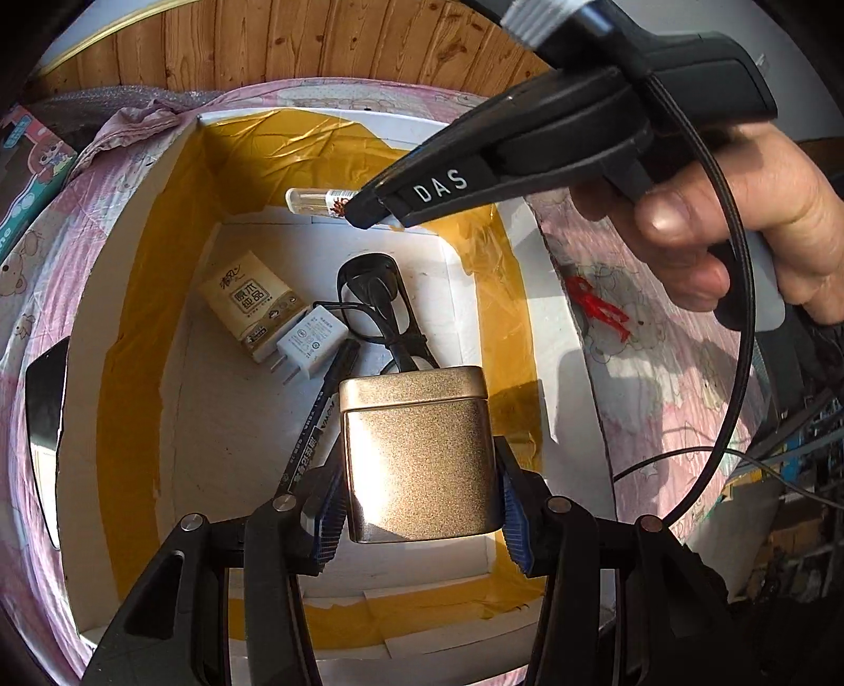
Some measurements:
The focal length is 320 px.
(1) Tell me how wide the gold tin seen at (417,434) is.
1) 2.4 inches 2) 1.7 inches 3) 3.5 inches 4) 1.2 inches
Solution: 2
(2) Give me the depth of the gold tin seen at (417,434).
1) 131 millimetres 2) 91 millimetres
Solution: 2
